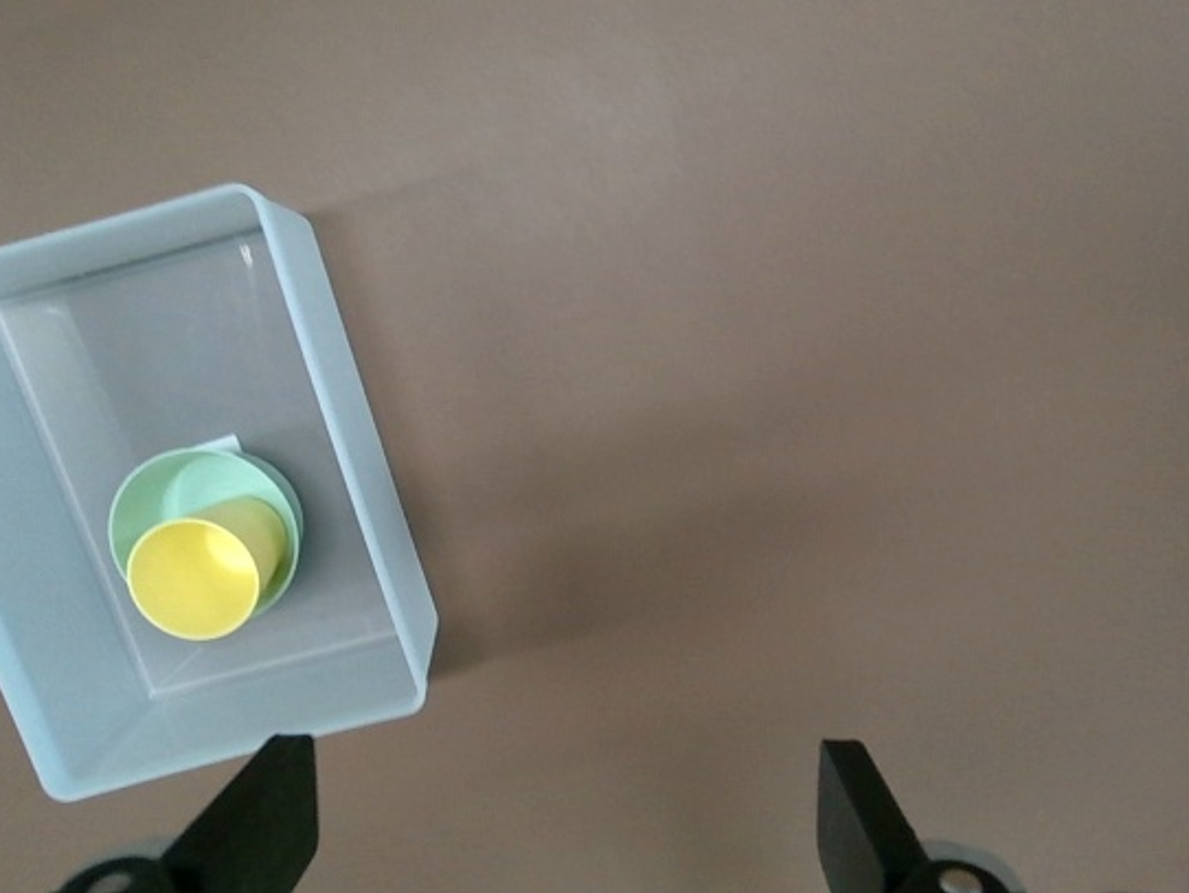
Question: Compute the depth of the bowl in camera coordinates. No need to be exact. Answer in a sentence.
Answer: Seen from the camera, the bowl lies at a depth of 0.57 m.

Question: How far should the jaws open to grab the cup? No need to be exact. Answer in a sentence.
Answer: The real width of the cup is roughly 0.09 m.

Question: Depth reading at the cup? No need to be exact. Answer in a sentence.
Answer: The distance between the lens and the cup is 0.50 m.

